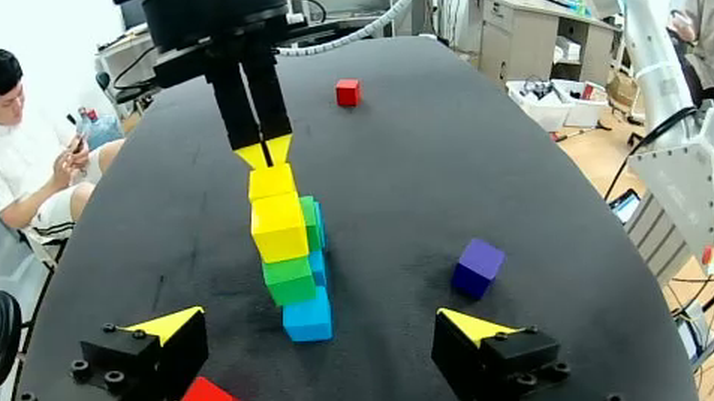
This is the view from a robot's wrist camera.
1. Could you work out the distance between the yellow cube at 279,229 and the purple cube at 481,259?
roughly 6.0 inches
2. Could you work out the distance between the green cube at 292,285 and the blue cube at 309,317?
roughly 1.1 inches
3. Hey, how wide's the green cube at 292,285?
roughly 1.1 inches
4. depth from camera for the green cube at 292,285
roughly 7.7 inches
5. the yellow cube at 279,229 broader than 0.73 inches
yep
